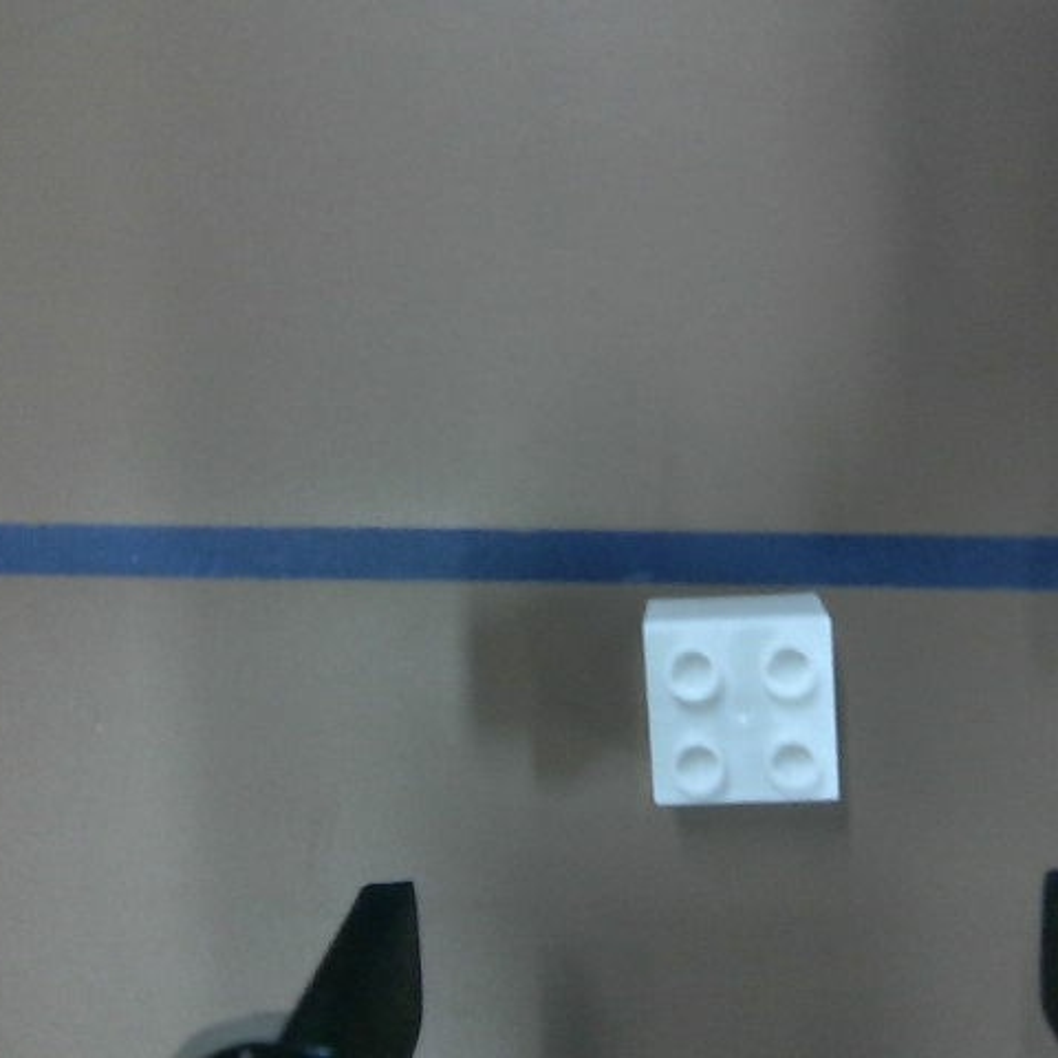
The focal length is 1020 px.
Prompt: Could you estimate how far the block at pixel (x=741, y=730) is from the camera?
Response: Close to 17.8 centimetres.

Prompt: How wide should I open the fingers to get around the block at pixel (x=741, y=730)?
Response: Close to 3.3 centimetres.

